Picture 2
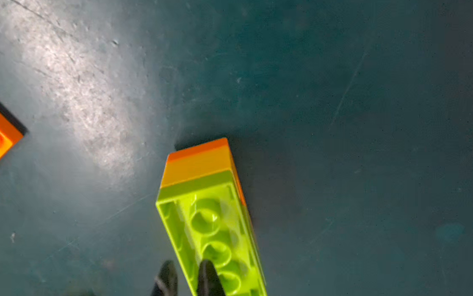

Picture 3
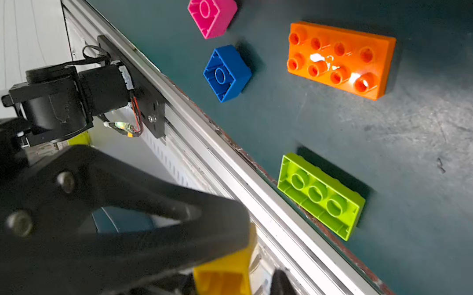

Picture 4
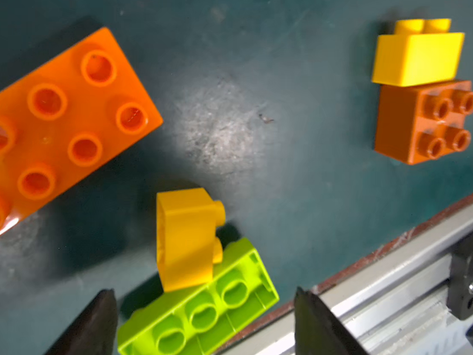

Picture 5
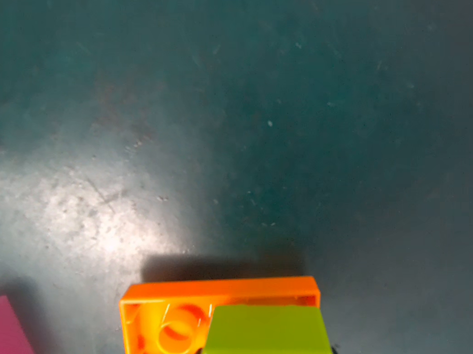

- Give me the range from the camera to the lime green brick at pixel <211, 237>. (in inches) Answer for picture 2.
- 4.9 in
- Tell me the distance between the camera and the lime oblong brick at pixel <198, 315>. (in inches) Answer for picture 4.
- 4.8 in
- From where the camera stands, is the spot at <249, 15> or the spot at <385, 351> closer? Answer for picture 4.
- The spot at <249, 15>
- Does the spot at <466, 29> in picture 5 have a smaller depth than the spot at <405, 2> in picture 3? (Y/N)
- Y
